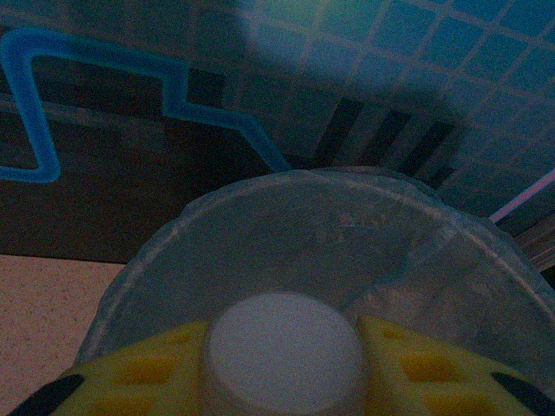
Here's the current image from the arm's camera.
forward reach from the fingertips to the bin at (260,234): 129 mm
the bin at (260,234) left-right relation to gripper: left
